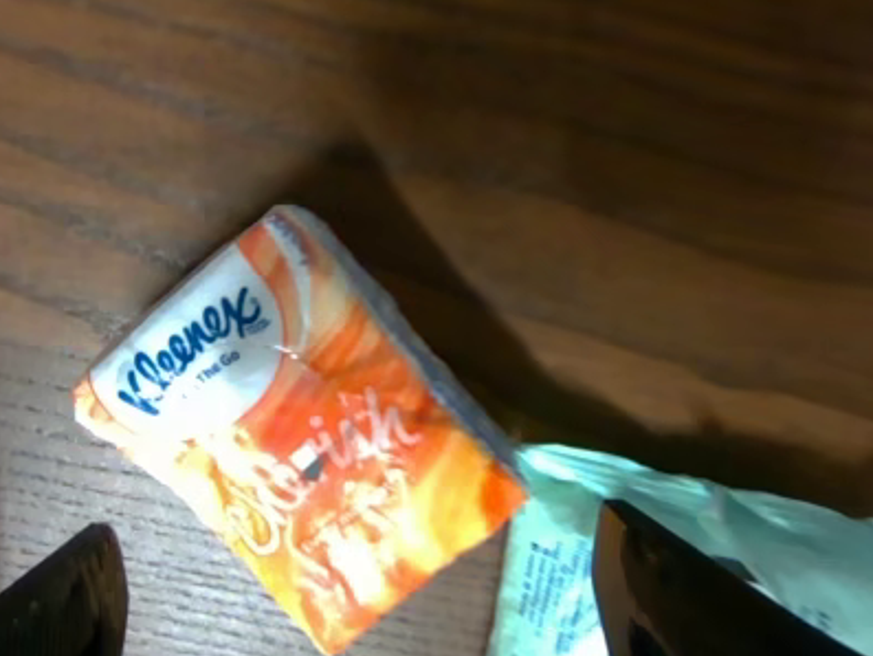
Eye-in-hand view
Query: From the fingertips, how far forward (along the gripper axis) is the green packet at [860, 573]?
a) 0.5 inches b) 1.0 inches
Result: b)
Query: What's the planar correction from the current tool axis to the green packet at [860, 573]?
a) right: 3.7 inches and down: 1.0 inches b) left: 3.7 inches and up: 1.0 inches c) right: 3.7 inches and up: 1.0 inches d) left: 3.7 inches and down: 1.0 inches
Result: a)
